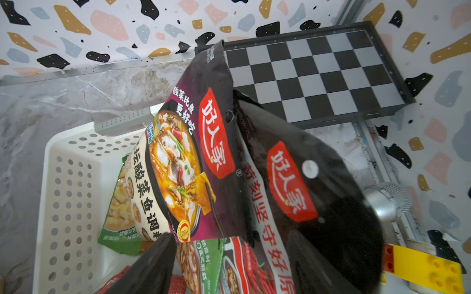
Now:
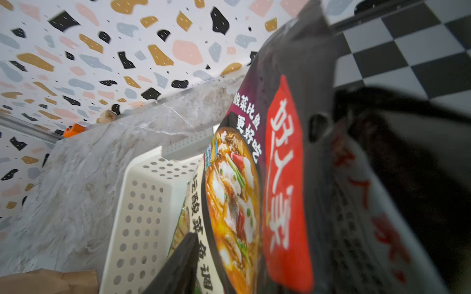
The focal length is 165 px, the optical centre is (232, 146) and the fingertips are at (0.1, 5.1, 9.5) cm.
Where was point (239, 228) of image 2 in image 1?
[179, 179]
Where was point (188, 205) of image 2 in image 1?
[130, 175]
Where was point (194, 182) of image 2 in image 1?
[136, 155]
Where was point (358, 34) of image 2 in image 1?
[254, 52]
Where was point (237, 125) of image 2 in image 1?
[176, 109]
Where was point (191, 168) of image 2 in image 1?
[125, 144]
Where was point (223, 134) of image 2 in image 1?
[164, 115]
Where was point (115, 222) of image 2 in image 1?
[42, 196]
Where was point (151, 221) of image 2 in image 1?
[82, 195]
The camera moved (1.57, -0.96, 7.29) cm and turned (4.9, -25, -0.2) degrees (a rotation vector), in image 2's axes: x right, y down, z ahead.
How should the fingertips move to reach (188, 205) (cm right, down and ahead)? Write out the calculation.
Same point in image 1: (130, 175)
Lens distortion: small, but non-square pixels can throw off triangulation
Estimated depth ≈ 16.8 cm
Right of the camera ≈ -4.4 cm
Down from the camera ≈ 5.7 cm
From the fingertips = (right, down, depth) - fingertips = (-4.4, 5.7, 16.8) - (0.1, 5.1, 9.5) = (-4.5, 0.6, 7.3) cm
Would closing now pinch that exact spot? no
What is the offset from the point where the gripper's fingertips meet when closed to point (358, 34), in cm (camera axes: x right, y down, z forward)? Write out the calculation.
Same point in image 1: (254, 52)
Lens distortion: small
With the camera's turn undone = (254, 52) rotated by (-4.9, 25, 0.2) degrees = (335, 56)
Parallax in x = 335 - 358 = -23 px
Pixels from centre = 335 - 232 = 103 px
Depth = (focal length * move right - pixels from centre * move ahead) / parallax = (165 * 1.57 - 103 * 7.29) / (-23) = (259.05 - 750.87) / (-23) = -491.82 / (-23) = 21.4 cm
Right of the camera ≈ 16.4 cm
Down from the camera ≈ -13.6 cm
From the fingertips = (right, down, depth) - fingertips = (16.4, -13.6, 21.4) - (0.1, 5.1, 9.5) = (16.3, -18.7, 11.9) cm
Would closing now pinch that exact spot? no
